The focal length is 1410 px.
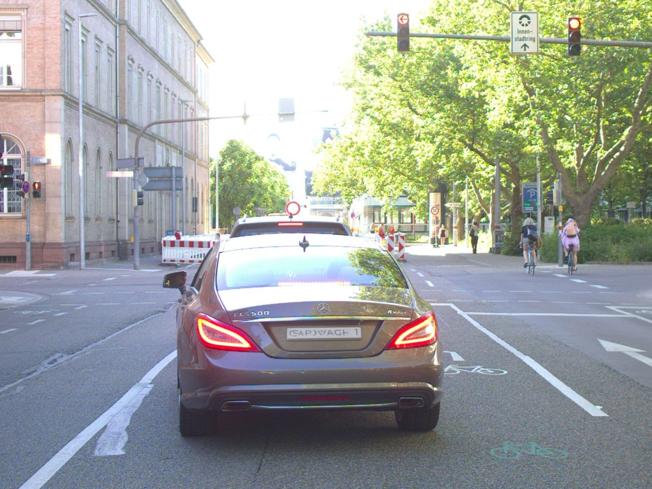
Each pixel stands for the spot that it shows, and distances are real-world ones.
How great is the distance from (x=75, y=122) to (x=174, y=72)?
995 inches

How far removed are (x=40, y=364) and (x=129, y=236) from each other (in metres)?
44.1

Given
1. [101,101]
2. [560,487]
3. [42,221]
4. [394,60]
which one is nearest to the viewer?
[560,487]

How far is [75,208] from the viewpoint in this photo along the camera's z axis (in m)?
48.0

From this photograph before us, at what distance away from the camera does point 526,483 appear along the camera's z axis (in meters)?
8.42

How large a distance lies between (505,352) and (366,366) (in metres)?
7.92

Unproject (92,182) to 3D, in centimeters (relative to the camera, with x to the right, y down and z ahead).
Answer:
(-849, -224, 5151)

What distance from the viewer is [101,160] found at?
2108 inches

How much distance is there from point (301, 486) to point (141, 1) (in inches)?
2221

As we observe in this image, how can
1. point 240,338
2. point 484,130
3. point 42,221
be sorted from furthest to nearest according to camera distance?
point 484,130, point 42,221, point 240,338

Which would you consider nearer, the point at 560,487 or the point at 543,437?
the point at 560,487

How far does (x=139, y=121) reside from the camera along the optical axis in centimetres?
6032

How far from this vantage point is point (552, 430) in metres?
10.5

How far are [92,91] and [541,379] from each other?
39519 mm

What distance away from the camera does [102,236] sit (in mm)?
53395

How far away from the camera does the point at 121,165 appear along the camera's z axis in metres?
58.0

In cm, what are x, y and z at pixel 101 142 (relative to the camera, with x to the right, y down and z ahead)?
(-844, -383, 5341)

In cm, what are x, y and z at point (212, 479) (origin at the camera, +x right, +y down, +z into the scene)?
(-69, 141, 853)

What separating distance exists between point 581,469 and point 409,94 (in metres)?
71.5

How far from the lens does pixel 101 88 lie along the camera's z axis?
176 ft

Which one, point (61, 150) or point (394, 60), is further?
point (394, 60)

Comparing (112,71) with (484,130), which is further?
(484,130)

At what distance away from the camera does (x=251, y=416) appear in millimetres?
9266
